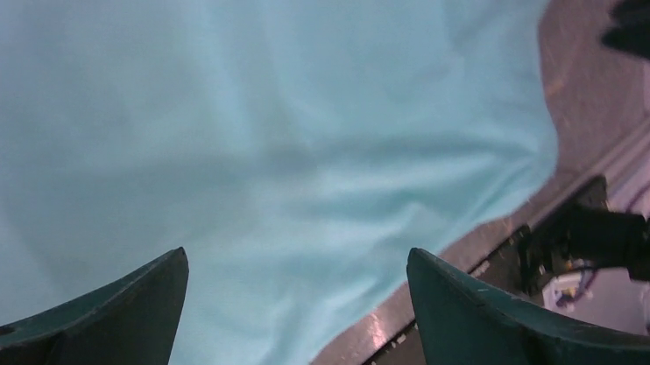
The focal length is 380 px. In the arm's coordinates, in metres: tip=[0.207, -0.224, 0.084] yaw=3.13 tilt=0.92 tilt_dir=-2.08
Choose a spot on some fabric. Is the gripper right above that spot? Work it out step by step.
Fabric: pixel (294, 136)
Where the gripper would land: (225, 232)
Gap right in the image ≈ 0.045 m
Gap up in the image ≈ 0.055 m
Image right, in the arm's axes = (cos(yaw), sin(yaw)) = (cos(3.13), sin(3.13)) = (-1.000, 0.012)
Image up, in the arm's axes = (-sin(yaw), cos(yaw)) = (-0.012, -1.000)
Move = gap right · image right + gap up · image up = 0.045 · (-1.000, 0.012) + 0.055 · (-0.012, -1.000) = (-0.046, -0.054) m
Goal = tip + move = (0.207, -0.224) + (-0.046, -0.054) = (0.161, -0.278) m
Length of the move = √((-0.046)² + (-0.054)²) = 0.071 m
Lined up (within 0.02 m)? 0.071 ≥ 0.02, so no
